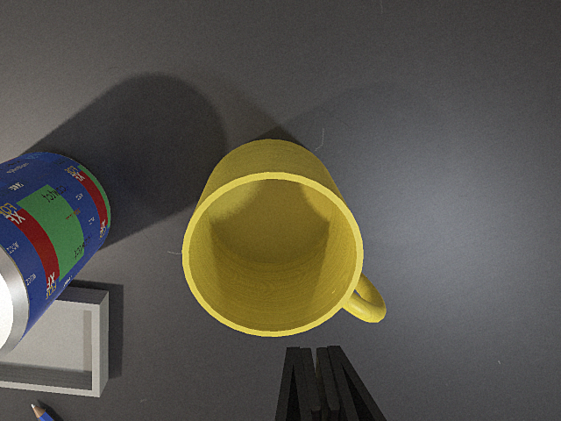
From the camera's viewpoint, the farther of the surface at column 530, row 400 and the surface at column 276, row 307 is the surface at column 530, row 400.
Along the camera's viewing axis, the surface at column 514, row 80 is 0.25 m out.
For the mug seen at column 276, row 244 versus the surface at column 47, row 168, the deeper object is the mug seen at column 276, row 244.
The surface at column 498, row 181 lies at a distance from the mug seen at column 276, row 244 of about 0.14 m.
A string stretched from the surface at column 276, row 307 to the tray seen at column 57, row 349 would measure 0.17 m.
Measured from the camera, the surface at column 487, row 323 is 0.31 m away.
